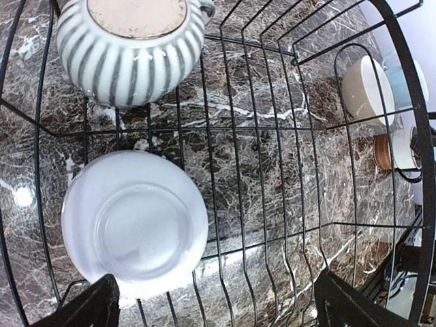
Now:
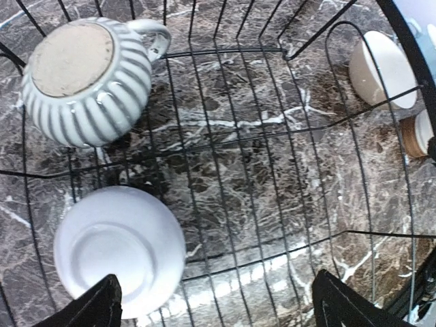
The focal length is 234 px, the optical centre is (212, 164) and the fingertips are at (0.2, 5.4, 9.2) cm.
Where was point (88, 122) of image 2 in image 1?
[148, 73]
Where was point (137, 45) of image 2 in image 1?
[200, 14]
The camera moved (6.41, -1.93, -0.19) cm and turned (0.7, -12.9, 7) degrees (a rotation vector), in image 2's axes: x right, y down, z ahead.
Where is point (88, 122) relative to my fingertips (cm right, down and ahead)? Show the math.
Match in image 1: (148, 73)
Lens distortion: too large to triangulate
Estimated depth ≈ 12.7 cm
Right of the camera ≈ -7.5 cm
Down from the camera ≈ -2.6 cm
Offset = (right, down, depth) - fingertips = (-7.5, -2.6, 12.7) - (0.2, 5.4, 9.2) = (-7.7, -8.0, 3.5) cm
Between the fingers? no
